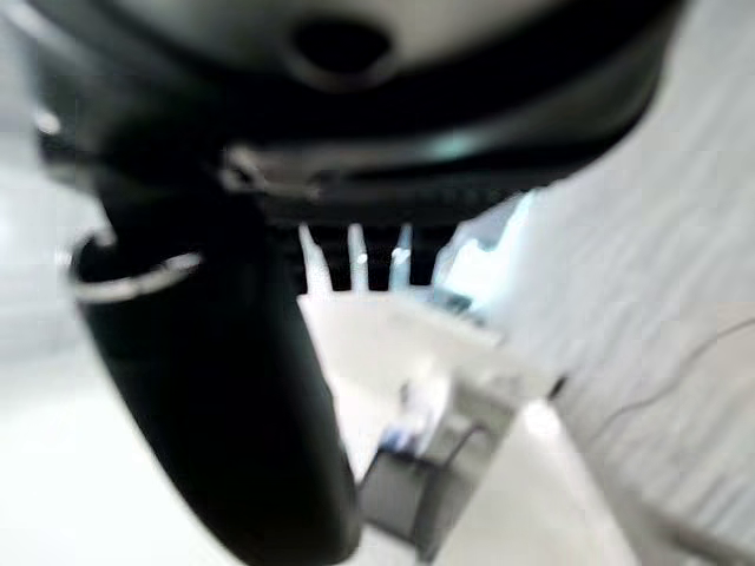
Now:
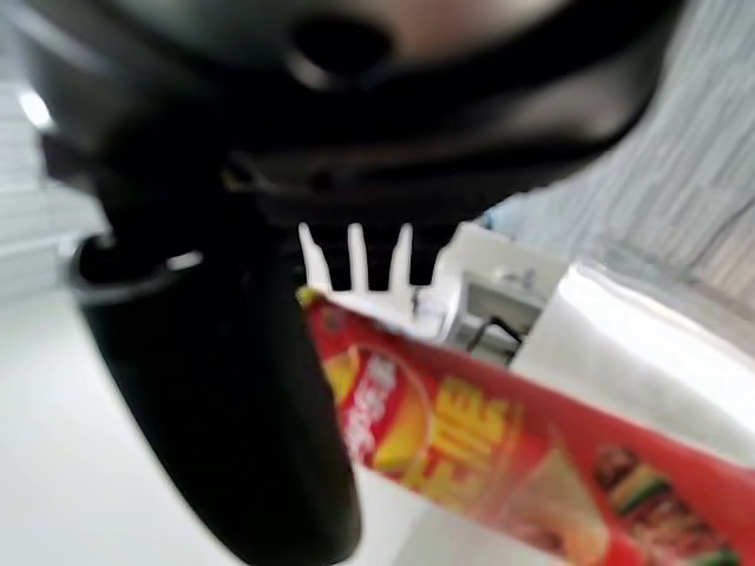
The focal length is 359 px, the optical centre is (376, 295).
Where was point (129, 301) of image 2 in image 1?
on the gripper
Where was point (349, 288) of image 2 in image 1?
on the gripper
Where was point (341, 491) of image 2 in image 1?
on the gripper
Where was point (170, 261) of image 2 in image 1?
on the gripper
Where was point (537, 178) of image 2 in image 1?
on the gripper
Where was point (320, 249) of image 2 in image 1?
on the gripper
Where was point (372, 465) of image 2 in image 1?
out of view
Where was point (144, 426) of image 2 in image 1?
on the gripper
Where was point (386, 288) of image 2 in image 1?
on the gripper
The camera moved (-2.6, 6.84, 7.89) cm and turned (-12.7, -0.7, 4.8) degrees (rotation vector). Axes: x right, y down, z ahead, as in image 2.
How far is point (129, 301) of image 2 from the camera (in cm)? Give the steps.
In image 1: it moves with the camera, so can't triangulate
Estimated depth ≈ 4.3 cm
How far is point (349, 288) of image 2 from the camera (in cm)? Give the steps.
In image 1: it moves with the camera, so can't triangulate
Estimated depth ≈ 16.0 cm
